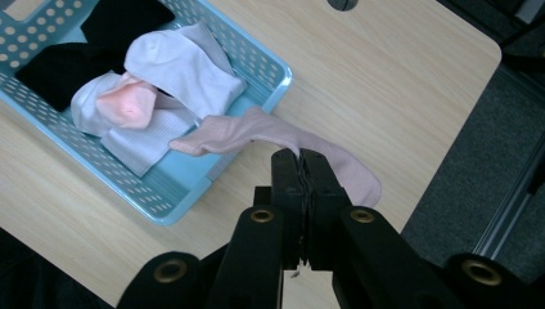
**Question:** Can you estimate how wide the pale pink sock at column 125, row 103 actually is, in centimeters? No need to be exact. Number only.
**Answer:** 6

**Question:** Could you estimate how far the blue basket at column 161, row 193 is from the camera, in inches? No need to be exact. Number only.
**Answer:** 14

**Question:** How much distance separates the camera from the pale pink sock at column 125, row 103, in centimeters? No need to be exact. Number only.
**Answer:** 34

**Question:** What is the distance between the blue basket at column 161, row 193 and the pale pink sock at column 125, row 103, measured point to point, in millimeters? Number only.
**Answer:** 118

